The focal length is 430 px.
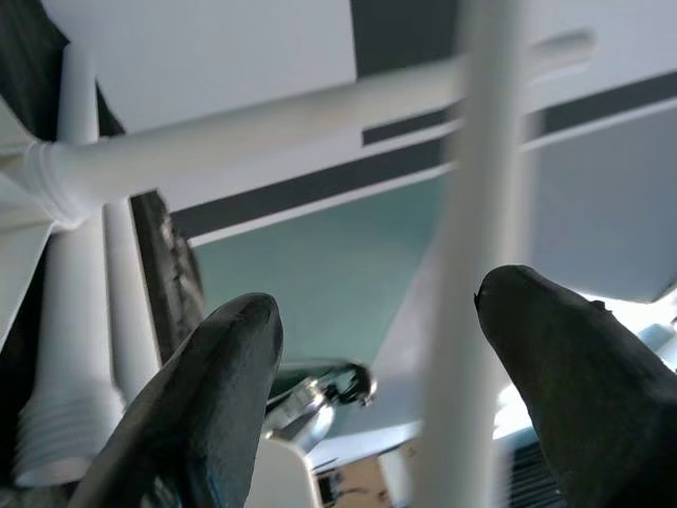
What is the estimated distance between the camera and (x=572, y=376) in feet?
0.22

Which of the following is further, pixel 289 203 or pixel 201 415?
pixel 289 203

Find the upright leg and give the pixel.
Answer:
(476, 159)

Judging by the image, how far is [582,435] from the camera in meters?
0.07

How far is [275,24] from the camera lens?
1.689ft

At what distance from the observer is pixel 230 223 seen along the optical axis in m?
0.83

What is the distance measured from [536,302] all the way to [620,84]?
0.96m

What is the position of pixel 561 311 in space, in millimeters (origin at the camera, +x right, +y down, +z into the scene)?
(38, 10, 75)

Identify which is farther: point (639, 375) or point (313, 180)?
point (313, 180)

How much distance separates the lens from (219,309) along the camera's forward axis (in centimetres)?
8.5

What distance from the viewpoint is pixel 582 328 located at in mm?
70

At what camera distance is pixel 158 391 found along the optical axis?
0.203 feet

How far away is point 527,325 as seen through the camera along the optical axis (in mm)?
83

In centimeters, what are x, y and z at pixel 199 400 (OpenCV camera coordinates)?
(-2.0, 2.0, 5.9)

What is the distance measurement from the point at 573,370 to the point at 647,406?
0.040 ft

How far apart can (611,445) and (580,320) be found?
0.76 inches

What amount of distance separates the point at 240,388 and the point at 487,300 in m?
0.06
